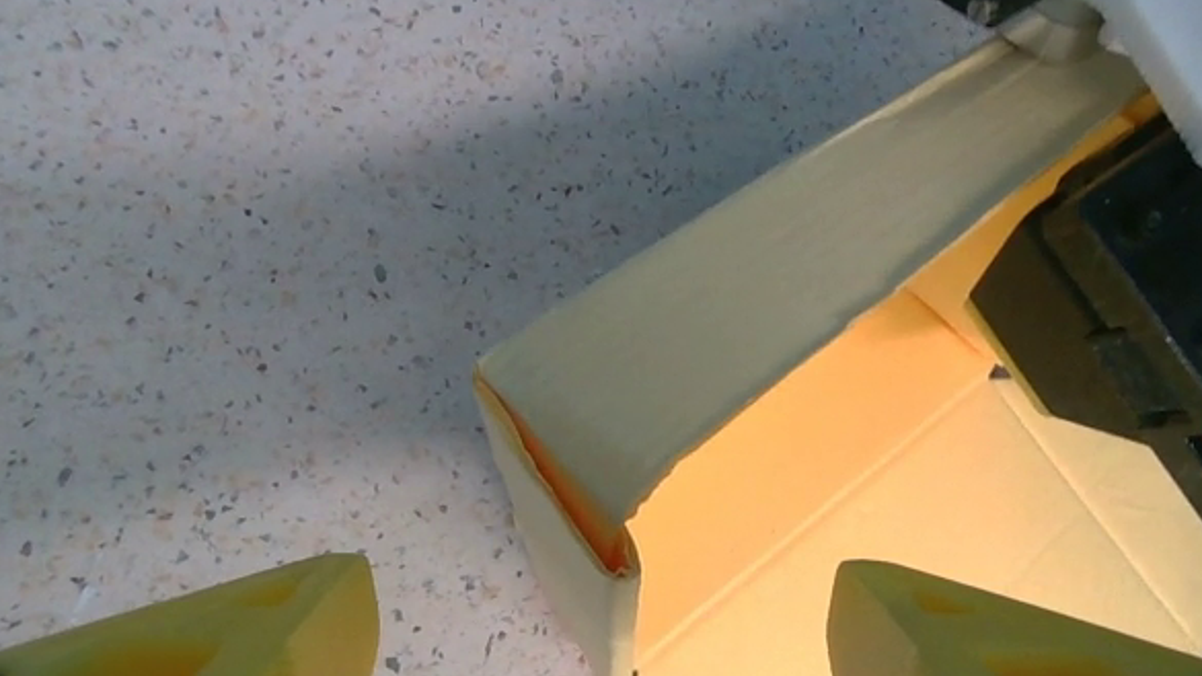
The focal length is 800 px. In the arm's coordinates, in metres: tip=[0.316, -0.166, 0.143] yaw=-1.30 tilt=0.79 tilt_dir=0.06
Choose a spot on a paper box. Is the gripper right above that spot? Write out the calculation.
Paper box: pixel (662, 465)
Where the gripper would land: (503, 568)
Error right in the image ~ 0.011 m
Error up in the image ~ 0.017 m
Image right, in the arm's axes = (cos(yaw), sin(yaw)) = (cos(-1.30), sin(-1.30)) = (0.267, -0.964)
Image up, in the arm's axes = (-sin(yaw), cos(yaw)) = (0.964, 0.267)
Move = error right * image right + error up * image up = 0.011 * (0.267, -0.964) + 0.017 * (0.964, 0.267) = (0.019, -0.006) m
New position = tip + move = (0.316, -0.166) + (0.019, -0.006) = (0.335, -0.172) m
Distance to move = sqrt(0.019**2 + (-0.006)**2) = 0.01992 m
Lined up (within 0.02 m)? 0.01992 < 0.02, so yes
